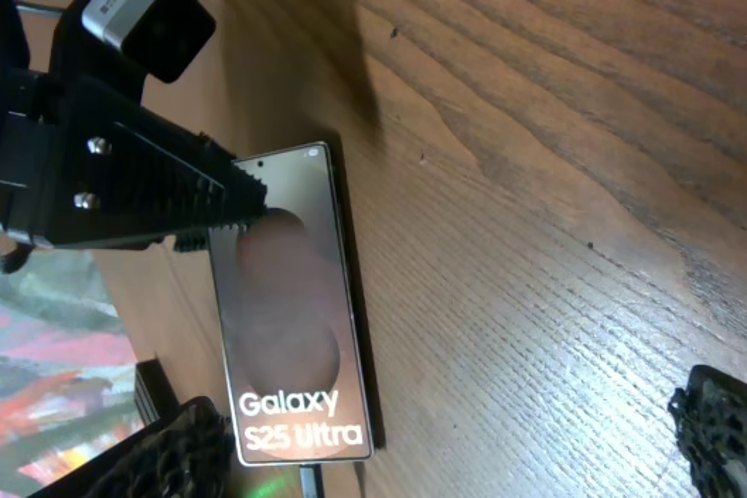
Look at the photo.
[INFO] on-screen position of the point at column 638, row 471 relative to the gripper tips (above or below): Below
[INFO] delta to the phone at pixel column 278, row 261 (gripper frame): Left 0.08 m, down 0.03 m and forward 0.14 m
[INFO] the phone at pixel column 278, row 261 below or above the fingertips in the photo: Above
